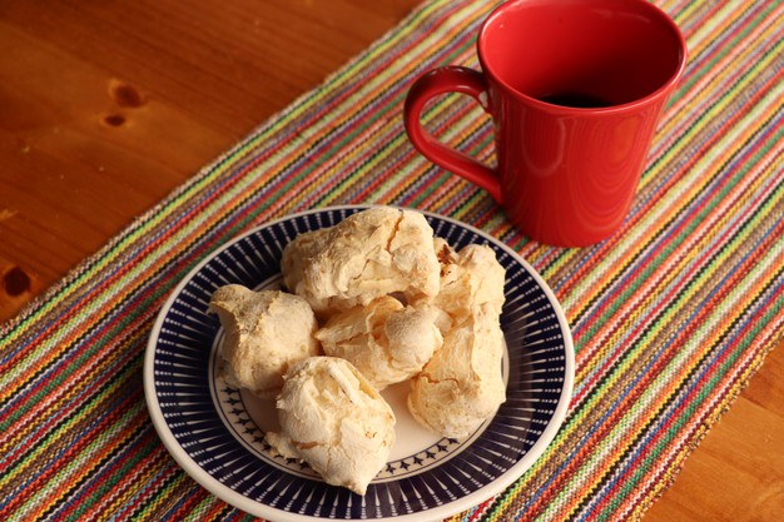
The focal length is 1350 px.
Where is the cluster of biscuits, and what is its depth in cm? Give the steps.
Pixel: (368, 339)
Endpoints: (233, 384), (501, 289)
Size in the image = √((501 − 233)² + (384 − 289)²) = 284 px
Real size ≈ 10.7 cm
Distance = focal length × real size ÷ size in the image = 1350 × 10.7 ÷ 284 = 50.9 cm
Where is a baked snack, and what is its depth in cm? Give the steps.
Pixel: (362, 261)
Endpoints: (283, 276), (432, 248)
Size in the image = √((432 − 283)² + (276 − 248)²) = 152 px
Real size ≈ 5.8 cm
Distance = focal length × real size ÷ size in the image = 1350 × 5.8 ÷ 152 = 51.5 cm
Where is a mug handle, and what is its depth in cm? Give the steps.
Pixel: (431, 143)
Endpoints: (431, 70), (499, 202)
Size in the image = √((499 − 431)² + (202 − 70)²) = 148 px
Real size ≈ 6.5 cm
Distance = focal length × real size ÷ size in the image = 1350 × 6.5 ÷ 148 = 59.3 cm
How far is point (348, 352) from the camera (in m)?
0.504
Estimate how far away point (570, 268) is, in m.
0.602
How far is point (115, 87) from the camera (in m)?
0.686
